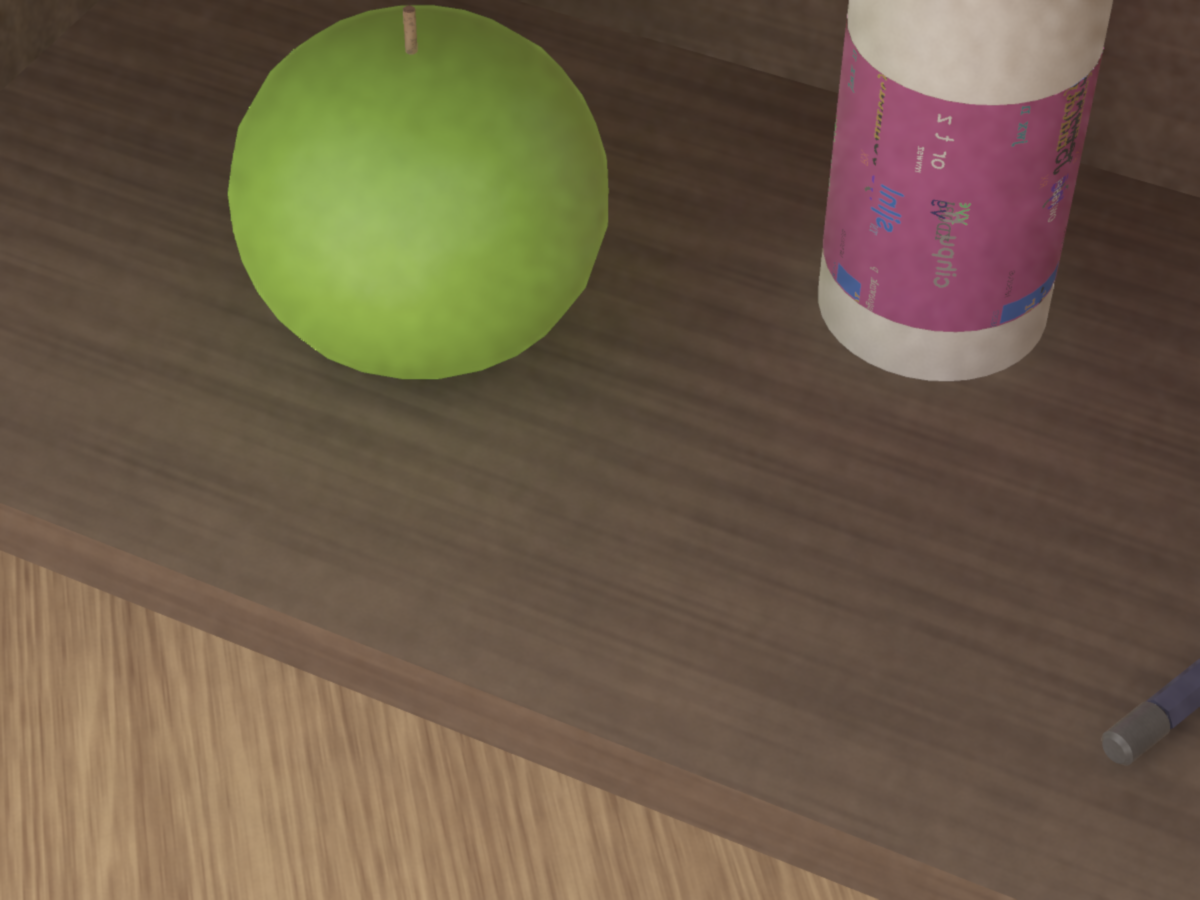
(1) distance from camera to the surface at (774,796) (cm)? Roughly is fine.
Solution: Its depth is about 43 cm.
(2) distance from camera to the surface at (1102,65) (cm)? Roughly is fine.
Solution: Its depth is about 54 cm.
(3) distance from camera to the surface at (1013,595) (cm)? Roughly is fine.
Solution: Its depth is about 46 cm.
(4) distance from camera to the surface at (557,475) (cm)? Roughly is fine.
Solution: Its depth is about 48 cm.
